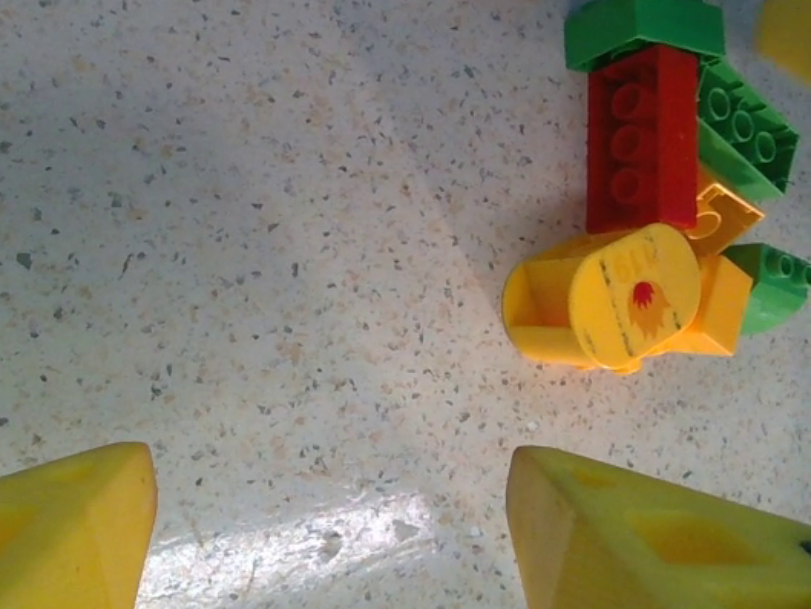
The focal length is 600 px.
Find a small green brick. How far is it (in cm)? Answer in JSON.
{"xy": [640, 14], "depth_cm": 20.4}
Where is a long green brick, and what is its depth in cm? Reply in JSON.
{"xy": [745, 140], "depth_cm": 23.6}
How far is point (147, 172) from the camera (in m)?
0.16
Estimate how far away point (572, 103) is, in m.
0.23
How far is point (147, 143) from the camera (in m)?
0.16
